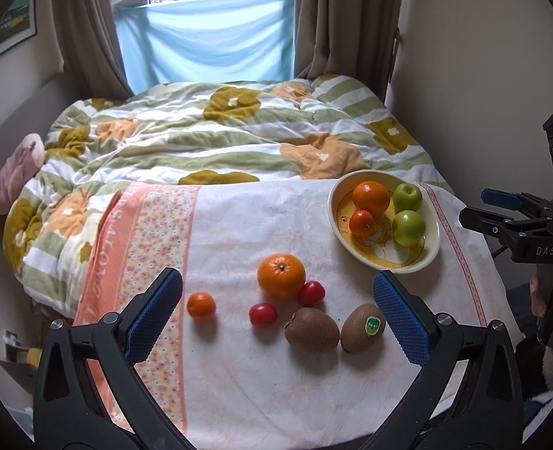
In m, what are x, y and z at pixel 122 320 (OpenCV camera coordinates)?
(-0.058, 0.037, 0.065)

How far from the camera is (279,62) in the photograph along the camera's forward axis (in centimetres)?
117.2

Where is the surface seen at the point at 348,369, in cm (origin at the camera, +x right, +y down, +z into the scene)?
(8.5, 17.7, 22.3)

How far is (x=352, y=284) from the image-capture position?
0.29 metres

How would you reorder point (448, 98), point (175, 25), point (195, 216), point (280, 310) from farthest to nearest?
point (175, 25)
point (448, 98)
point (195, 216)
point (280, 310)

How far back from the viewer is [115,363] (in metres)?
0.04

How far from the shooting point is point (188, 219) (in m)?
0.34

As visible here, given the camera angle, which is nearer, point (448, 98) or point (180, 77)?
point (448, 98)

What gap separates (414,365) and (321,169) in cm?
58.8

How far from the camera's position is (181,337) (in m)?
0.24

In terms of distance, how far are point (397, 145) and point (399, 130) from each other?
10.5 centimetres

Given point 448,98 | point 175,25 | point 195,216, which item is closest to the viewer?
point 195,216

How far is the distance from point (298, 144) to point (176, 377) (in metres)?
0.76

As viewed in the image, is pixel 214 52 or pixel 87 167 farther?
pixel 214 52

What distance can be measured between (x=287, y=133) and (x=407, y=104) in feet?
2.72

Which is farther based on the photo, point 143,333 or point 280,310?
point 280,310

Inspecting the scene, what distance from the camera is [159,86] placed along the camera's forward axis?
0.98m

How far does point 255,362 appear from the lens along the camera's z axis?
231 millimetres

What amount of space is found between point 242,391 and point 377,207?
308 mm

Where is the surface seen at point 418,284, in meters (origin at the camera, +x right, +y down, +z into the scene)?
(0.213, 0.094, 0.284)

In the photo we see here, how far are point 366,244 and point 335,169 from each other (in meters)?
0.41

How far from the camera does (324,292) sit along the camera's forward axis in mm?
266

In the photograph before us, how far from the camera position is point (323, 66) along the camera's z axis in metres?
0.97
